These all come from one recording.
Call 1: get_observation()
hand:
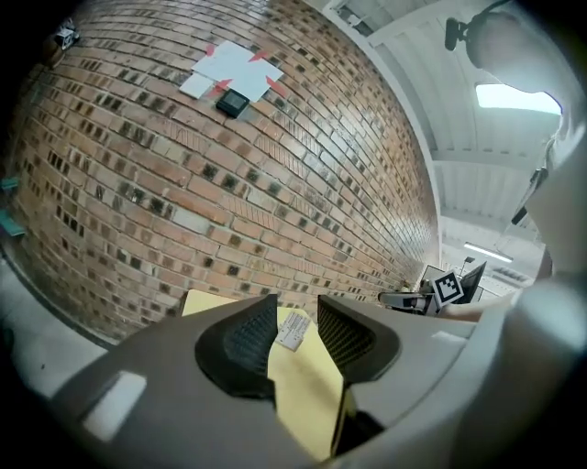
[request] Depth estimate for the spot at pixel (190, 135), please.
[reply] About 33.1 centimetres from the camera.
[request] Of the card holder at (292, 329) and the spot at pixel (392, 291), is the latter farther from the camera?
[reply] yes
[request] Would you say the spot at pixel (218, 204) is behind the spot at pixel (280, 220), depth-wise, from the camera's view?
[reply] no
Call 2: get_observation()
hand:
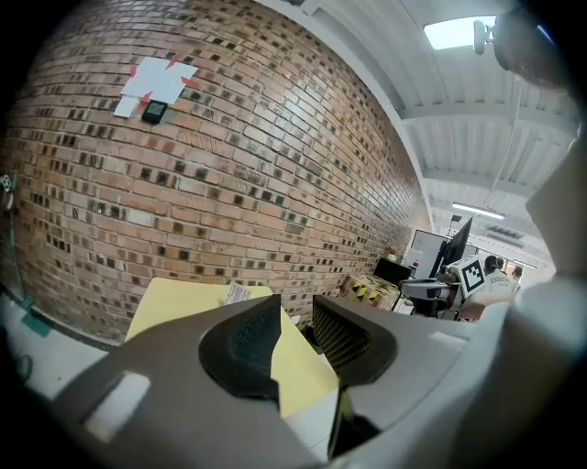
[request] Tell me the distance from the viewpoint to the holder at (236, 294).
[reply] I'd say 47.7 centimetres.
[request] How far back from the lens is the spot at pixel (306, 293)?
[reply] Roughly 100.1 centimetres.
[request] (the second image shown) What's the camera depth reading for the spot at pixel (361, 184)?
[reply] Its depth is about 99.9 centimetres.
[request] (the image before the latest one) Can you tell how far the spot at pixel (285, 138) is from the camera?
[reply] Looks like 47.0 centimetres.
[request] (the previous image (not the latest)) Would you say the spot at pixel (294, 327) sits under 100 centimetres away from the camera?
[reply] yes
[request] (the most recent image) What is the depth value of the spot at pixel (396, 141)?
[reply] I'd estimate 116.9 centimetres.
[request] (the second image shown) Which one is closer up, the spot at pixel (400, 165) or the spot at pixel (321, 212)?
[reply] The spot at pixel (321, 212), I think.
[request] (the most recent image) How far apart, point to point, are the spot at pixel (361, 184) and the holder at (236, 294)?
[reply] approx 109.8 centimetres
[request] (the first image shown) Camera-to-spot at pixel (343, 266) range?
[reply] Approximately 81.3 centimetres.
